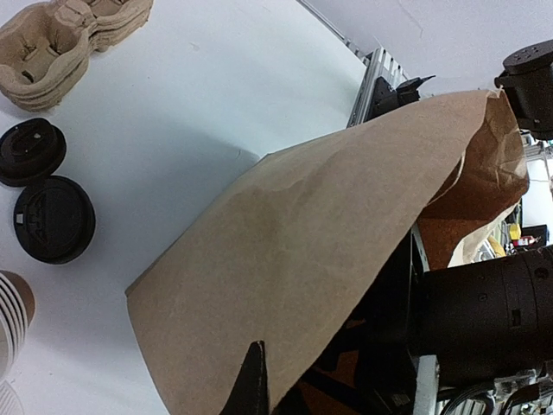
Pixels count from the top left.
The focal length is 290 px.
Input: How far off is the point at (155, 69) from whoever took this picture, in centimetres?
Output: 34.9 cm.
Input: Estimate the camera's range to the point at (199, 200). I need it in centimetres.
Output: 36.1 cm.
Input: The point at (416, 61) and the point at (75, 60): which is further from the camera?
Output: The point at (416, 61).
